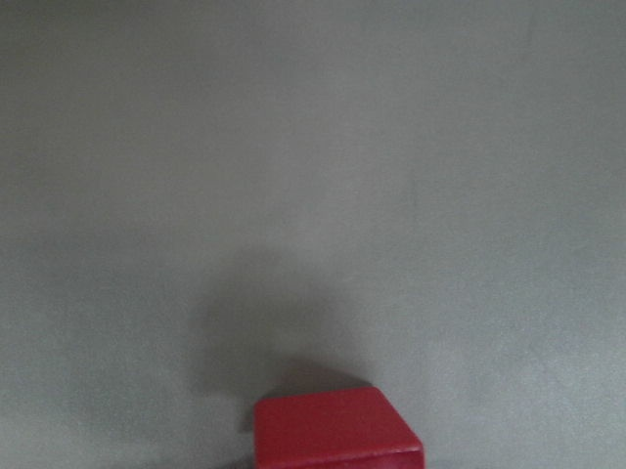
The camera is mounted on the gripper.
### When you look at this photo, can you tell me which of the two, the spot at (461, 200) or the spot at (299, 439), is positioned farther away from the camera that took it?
The spot at (461, 200).

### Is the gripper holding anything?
Nothing that can be seen

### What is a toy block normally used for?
It is normally used for stacking and building things in play.

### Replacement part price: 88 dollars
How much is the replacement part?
88 dollars

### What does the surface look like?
It is a plain, smooth grey surface with soft shadows on it.

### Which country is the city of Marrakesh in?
Marrakesh is in Morocco.

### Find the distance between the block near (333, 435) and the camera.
About 141 millimetres.

